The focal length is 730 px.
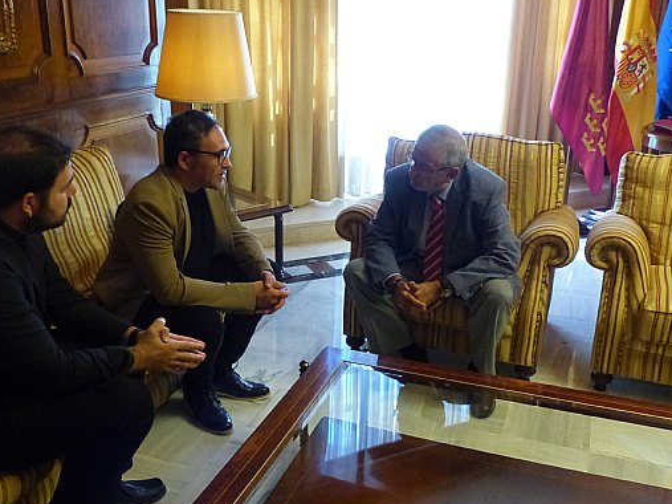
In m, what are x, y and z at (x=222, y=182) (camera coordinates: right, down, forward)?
(-0.35, -0.21, 2.21)

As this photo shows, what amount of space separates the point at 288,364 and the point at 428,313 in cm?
59

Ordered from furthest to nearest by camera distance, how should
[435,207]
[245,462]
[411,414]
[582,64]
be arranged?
[582,64]
[435,207]
[411,414]
[245,462]

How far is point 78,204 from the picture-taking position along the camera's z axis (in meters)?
2.32

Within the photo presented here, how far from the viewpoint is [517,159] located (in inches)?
109

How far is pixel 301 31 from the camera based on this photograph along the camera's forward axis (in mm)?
4050

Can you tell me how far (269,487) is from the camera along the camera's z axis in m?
1.59

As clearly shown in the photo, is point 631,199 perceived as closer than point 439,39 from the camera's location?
Yes

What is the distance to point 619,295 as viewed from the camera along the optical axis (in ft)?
7.99

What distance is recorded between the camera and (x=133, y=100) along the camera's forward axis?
315cm

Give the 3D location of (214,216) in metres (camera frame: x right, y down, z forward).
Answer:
(-0.38, -0.11, 2.29)

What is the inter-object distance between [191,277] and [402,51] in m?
2.53

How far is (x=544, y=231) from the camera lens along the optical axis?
2457 millimetres

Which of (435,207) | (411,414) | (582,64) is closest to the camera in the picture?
(411,414)

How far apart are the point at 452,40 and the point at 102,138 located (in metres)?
2.21

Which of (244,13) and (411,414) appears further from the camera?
(244,13)

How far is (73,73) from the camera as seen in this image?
2734 millimetres

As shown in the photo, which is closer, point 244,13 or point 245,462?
point 245,462

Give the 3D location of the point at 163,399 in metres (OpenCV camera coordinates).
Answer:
(-0.53, 0.45, 2.21)

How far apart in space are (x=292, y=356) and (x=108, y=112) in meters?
1.26

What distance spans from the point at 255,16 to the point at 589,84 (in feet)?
5.93

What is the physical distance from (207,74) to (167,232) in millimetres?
922

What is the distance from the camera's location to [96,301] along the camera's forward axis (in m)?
2.17
